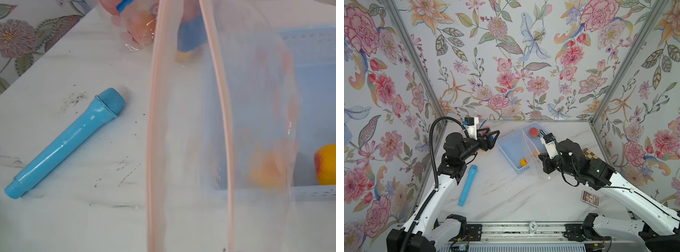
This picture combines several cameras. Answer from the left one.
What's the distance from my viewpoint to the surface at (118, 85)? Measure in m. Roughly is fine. approximately 0.56 m
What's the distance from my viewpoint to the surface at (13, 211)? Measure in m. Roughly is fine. approximately 0.50 m
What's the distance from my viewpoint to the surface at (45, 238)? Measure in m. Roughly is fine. approximately 0.45 m
